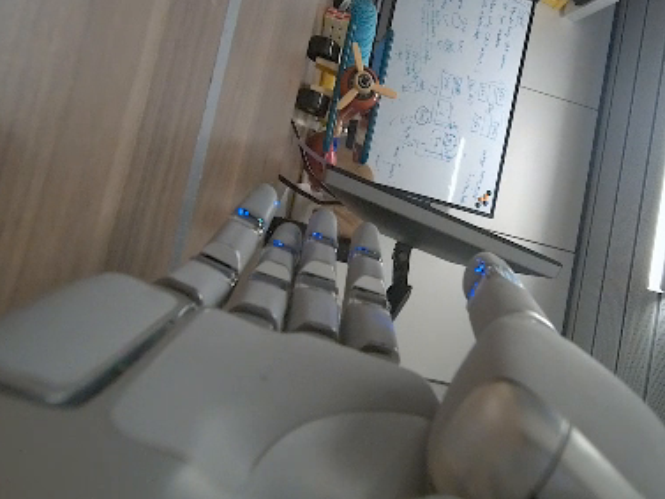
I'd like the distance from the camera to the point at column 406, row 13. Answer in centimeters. 199 cm
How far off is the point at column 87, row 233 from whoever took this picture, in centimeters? 17 cm
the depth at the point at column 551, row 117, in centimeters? 223 cm
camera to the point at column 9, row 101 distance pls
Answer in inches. 5 in
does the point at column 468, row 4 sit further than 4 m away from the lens Nope
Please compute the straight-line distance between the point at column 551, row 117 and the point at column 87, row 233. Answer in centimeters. 264 cm
